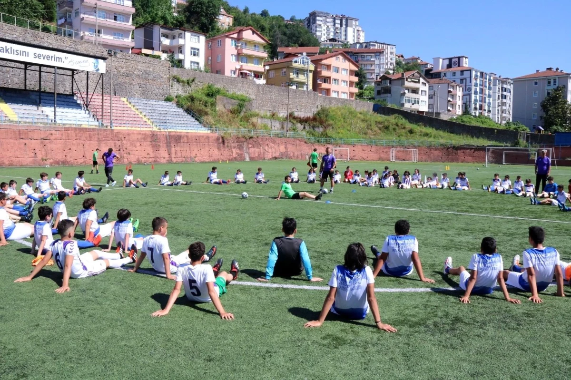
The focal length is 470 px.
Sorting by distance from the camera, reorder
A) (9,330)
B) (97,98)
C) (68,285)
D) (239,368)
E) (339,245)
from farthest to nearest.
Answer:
(97,98) > (339,245) > (68,285) > (9,330) > (239,368)

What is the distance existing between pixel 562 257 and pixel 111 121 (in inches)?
1440

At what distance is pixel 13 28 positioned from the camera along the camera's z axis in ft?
141

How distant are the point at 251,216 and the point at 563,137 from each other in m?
58.8

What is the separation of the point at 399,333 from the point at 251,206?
10676 mm

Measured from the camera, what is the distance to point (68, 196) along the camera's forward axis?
17.1 metres

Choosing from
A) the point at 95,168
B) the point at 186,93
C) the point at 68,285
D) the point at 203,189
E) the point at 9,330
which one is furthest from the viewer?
the point at 186,93

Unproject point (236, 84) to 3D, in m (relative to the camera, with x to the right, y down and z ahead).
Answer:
(-6.91, -14.83, 66.31)

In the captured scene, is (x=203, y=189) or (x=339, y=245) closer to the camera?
(x=339, y=245)

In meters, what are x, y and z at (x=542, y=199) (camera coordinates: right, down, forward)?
(9.82, 0.36, 18.08)

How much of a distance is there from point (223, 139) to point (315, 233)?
3705 cm

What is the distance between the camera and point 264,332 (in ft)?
17.4

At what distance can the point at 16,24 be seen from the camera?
148ft

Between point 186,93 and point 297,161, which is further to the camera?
point 186,93

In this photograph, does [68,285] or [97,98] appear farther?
[97,98]

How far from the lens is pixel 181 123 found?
49.1 m

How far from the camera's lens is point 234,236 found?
35.0 feet

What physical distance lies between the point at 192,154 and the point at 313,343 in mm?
39874

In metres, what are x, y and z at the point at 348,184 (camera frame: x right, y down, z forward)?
(3.40, -0.31, 25.45)

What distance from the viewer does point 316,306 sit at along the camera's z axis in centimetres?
625

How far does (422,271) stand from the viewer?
25.6 ft

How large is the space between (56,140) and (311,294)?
106 ft

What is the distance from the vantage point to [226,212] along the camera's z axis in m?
14.0
